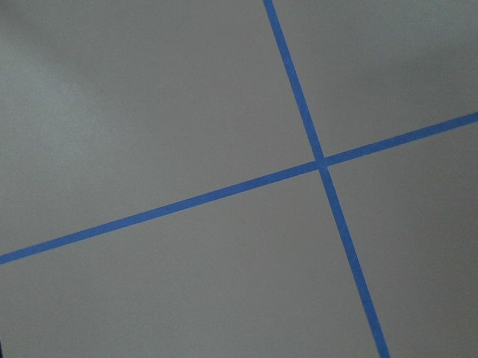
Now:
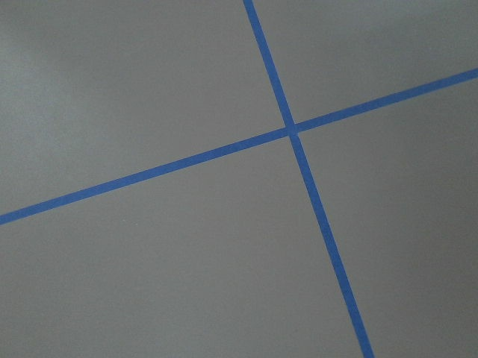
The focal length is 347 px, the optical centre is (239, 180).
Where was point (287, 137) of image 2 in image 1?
[317, 171]
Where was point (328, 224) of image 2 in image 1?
[357, 260]
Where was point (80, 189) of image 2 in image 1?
[114, 219]
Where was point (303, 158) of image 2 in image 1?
[333, 192]
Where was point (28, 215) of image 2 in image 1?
[65, 244]
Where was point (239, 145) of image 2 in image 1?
[268, 178]
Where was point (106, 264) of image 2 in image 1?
[139, 293]
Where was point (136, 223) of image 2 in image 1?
[167, 254]
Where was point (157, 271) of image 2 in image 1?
[187, 302]
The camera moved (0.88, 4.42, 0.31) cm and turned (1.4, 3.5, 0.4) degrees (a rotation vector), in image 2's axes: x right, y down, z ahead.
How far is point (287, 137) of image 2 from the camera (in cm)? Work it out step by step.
Same point in image 1: (317, 171)
Lens distortion: small
Without the rotation = (317, 171) rotated by (-1.4, -3.5, -0.4) degrees = (295, 179)
Shift in y = 179 - 137 = 42 px
Pixels from centre = 179 - 180 = -1 px
Depth = (focal length · move down - pixels from centre · move ahead) / shift = (347 · 4.42 - (-1) · 0.31) / 42 = (1533.74 - (-0.31)) / 42 = 1534.05 / 42 = 36.5 cm
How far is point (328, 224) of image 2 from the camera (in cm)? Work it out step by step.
Same point in image 1: (357, 260)
Lens distortion: small
Without the rotation = (357, 260) rotated by (-1.4, -3.5, -0.4) degrees = (335, 267)
Shift in y = 267 - 224 = 43 px
Pixels from centre = 267 - 180 = 87 px
Depth = (focal length · move down - pixels from centre · move ahead) / shift = (347 · 4.42 - 87 · 0.31) / 43 = (1533.74 - 26.97) / 43 = 1506.77 / 43 = 35.0 cm
